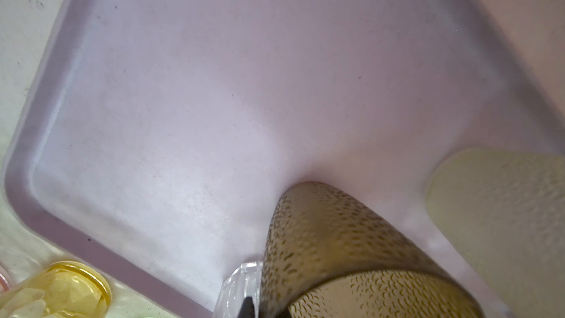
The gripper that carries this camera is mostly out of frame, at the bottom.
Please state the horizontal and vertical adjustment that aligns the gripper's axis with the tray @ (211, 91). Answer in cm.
3.3 cm left, 7.1 cm up

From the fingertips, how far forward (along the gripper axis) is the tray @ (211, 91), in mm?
84 mm

